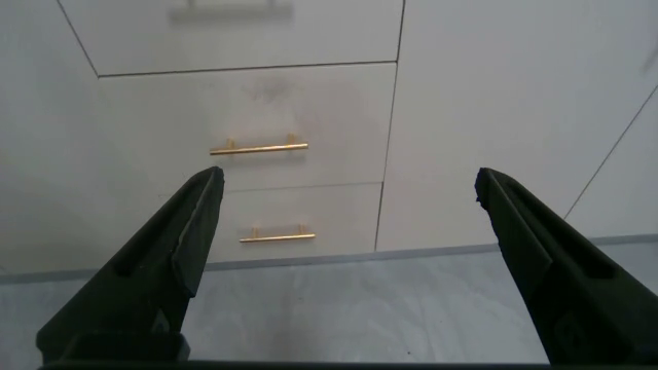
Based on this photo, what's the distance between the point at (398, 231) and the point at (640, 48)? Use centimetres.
48.8cm
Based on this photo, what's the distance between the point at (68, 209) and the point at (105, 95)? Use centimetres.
27.4cm
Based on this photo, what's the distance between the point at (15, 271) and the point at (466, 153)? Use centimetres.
96.4cm
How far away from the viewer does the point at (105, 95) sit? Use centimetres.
45.0cm
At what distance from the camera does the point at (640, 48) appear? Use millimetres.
459mm
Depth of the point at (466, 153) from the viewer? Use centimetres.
58.0cm
